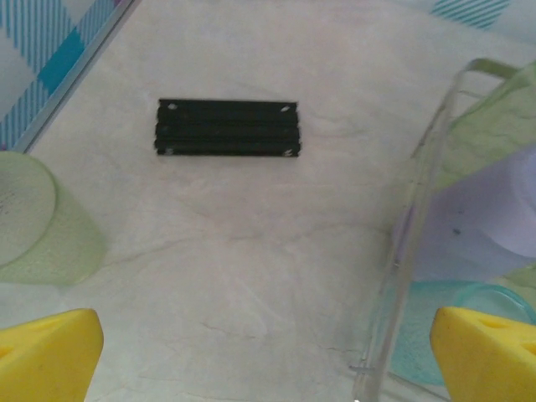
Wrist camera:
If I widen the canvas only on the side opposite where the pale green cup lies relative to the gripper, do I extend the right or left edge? right
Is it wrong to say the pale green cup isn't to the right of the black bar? no
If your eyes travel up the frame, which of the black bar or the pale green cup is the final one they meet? the black bar
